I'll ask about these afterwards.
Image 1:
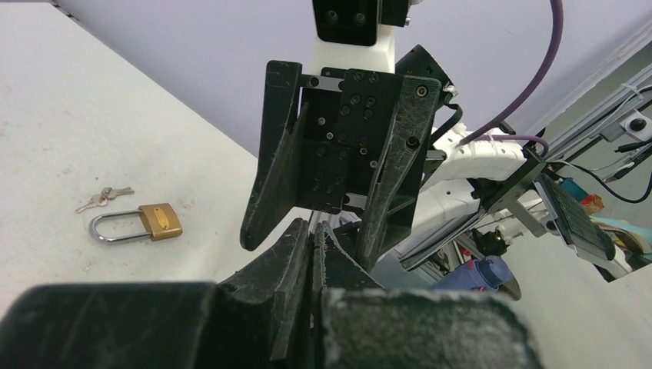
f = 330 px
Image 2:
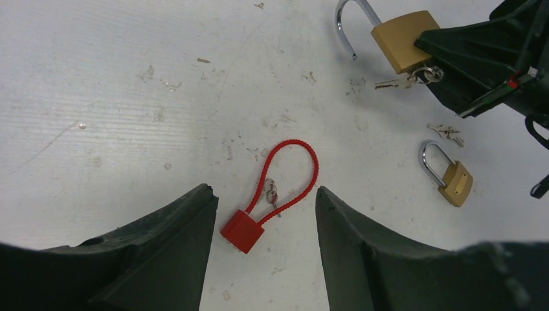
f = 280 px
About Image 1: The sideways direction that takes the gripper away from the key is right.
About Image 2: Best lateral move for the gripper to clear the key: left.
